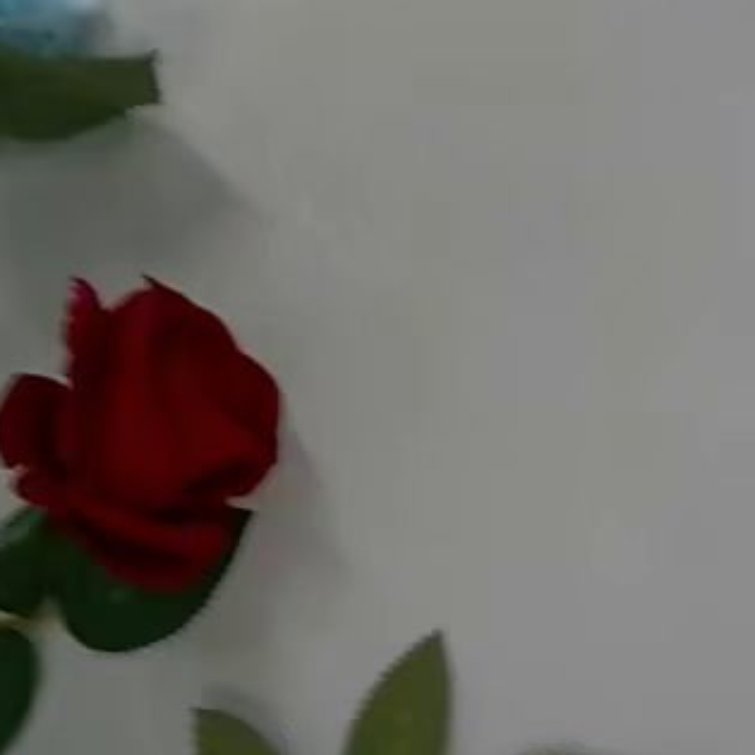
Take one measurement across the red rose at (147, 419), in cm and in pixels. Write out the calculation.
Physical size ~ 7.8 cm
Edge pixels: (72, 537), (214, 317)
Apparent size = sqrt((214 - 72)**2 + (537 - 317)**2) = 262 px
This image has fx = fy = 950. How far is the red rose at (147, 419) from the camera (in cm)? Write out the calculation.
Distance = focal length * physical size / apparent size = 950 * 7.8 / 262 = 28.3 cm
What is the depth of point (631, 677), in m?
0.245
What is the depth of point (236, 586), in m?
0.300
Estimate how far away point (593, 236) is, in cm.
28.6
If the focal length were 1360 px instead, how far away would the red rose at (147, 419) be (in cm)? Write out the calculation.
Distance = focal length * physical size / apparent size = 1360 * 7.8 / 262 = 40.5 cm
